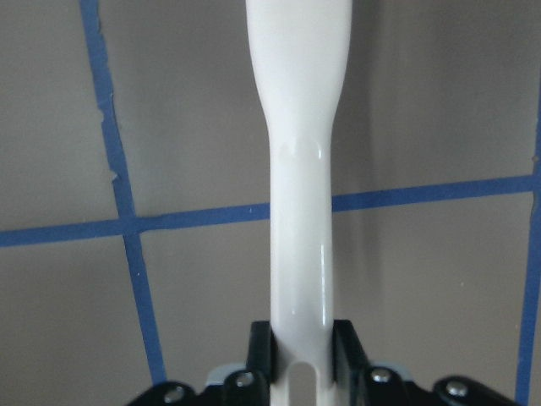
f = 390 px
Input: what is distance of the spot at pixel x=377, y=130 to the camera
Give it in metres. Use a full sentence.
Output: In camera coordinates, the spot at pixel x=377, y=130 has a depth of 0.219 m.
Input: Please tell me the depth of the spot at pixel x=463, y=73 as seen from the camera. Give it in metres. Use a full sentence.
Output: From the lens, the spot at pixel x=463, y=73 is about 0.212 m away.
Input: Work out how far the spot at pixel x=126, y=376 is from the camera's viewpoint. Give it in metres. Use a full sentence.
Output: The camera is separated from the spot at pixel x=126, y=376 by 0.251 m.
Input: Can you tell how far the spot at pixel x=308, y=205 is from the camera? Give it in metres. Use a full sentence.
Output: The camera is separated from the spot at pixel x=308, y=205 by 0.148 m.
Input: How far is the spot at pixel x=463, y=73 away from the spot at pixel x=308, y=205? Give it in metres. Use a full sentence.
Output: The spot at pixel x=463, y=73 and the spot at pixel x=308, y=205 are 0.132 m apart.
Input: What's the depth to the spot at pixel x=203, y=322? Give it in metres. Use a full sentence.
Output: The spot at pixel x=203, y=322 lies at roughly 0.244 m from the camera.
